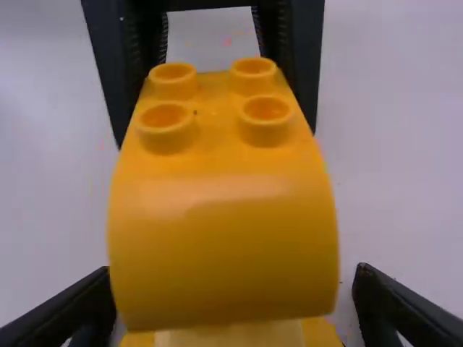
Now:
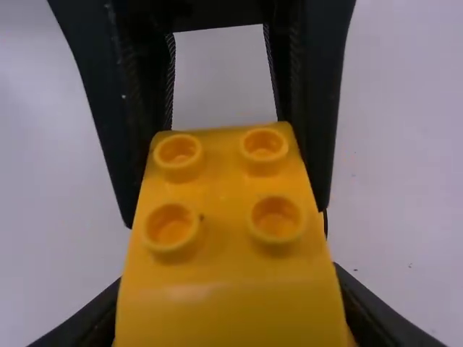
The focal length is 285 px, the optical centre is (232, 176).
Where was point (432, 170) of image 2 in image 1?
[416, 177]
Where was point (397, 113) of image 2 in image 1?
[382, 120]
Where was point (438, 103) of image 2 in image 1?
[421, 109]
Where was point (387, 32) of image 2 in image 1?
[372, 38]
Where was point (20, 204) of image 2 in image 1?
[0, 217]
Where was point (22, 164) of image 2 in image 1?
[3, 175]
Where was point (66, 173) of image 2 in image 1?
[48, 184]
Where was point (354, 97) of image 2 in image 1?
[340, 104]
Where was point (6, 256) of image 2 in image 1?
out of view
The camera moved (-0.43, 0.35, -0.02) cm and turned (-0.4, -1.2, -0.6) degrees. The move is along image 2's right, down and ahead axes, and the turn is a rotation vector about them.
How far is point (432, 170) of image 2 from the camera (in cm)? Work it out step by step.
In image 1: (416, 177)
Lens distortion: small
With the camera's turn undone = (416, 177) rotated by (0.4, 1.2, 0.6) degrees = (425, 177)
Shift in x = 425 - 432 = -7 px, too small to triangulate
Depth ≈ 14.0 cm
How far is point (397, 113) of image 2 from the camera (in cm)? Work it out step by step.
In image 1: (382, 120)
Lens distortion: small
With the camera's turn undone = (382, 120) rotated by (0.4, 1.2, 0.6) degrees = (391, 119)
Shift in x = 391 - 397 = -6 px, too small to triangulate
Depth ≈ 16.8 cm
